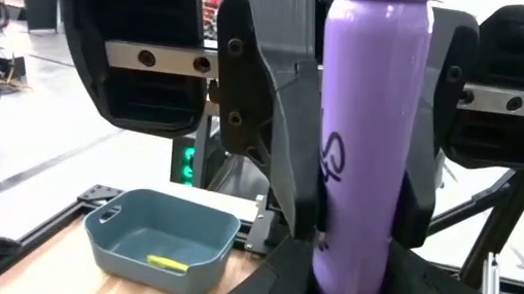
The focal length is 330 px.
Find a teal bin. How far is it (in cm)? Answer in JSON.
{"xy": [165, 241], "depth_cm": 61.4}
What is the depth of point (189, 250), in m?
0.605
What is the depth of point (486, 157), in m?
0.150
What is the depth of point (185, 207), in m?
0.612
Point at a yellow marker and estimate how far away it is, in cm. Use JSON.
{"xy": [167, 263], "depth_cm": 53.5}
